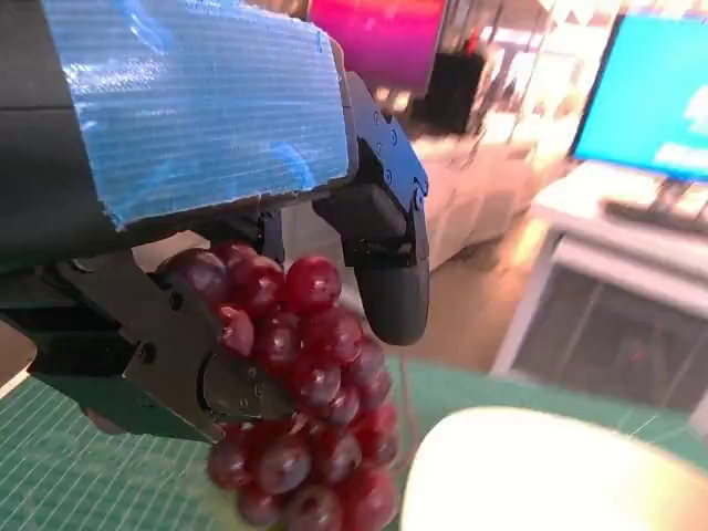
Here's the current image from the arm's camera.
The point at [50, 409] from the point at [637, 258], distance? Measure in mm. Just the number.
1170
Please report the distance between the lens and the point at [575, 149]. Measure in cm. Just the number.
114.0
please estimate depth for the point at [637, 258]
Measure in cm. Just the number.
103.8
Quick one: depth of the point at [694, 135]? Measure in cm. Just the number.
101.4
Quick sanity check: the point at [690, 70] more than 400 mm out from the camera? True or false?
true
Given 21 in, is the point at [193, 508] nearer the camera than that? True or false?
true
